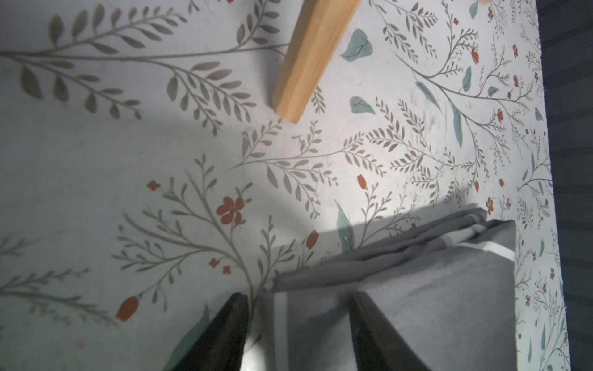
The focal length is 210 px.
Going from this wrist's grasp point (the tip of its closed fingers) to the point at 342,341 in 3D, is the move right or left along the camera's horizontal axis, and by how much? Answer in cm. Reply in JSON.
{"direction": "right", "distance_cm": 2.2}

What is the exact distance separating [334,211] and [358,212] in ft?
0.06

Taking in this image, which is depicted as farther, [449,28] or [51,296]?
[449,28]

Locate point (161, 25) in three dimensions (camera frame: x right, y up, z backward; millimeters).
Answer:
(-58, 65, -90)

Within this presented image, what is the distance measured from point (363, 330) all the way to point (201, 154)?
95 mm

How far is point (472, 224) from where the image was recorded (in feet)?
0.58

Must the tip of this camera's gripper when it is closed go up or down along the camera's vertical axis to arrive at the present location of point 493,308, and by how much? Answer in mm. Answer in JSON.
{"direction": "down", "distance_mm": 32}

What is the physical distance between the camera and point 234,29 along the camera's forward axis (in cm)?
10.4

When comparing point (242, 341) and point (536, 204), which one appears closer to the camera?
point (242, 341)

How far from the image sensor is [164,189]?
0.09 meters

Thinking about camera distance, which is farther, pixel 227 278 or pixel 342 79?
pixel 342 79

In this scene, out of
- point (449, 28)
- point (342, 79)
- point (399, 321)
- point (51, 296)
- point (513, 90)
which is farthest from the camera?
point (513, 90)

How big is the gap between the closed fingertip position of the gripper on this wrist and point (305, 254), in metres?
0.03

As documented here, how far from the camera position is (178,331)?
0.284 feet

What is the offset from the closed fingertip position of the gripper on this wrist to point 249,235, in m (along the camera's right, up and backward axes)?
(-0.023, 0.027, -0.007)

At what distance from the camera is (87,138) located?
0.08m

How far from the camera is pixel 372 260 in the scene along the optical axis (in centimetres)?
12.6

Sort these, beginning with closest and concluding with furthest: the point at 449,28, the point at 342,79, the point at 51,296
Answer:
the point at 51,296 → the point at 342,79 → the point at 449,28

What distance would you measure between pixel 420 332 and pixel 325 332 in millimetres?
64

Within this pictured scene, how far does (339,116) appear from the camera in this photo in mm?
132

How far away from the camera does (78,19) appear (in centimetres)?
7.7

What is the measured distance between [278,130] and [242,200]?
40 mm

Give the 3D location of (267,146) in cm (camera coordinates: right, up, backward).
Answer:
(-1.5, 1.9, -10.9)

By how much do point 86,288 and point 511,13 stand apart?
1.582 feet

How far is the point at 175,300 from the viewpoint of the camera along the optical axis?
86mm

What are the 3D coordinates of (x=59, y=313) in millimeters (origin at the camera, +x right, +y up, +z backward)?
(-81, -41, -71)

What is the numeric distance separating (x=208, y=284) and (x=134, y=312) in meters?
0.03
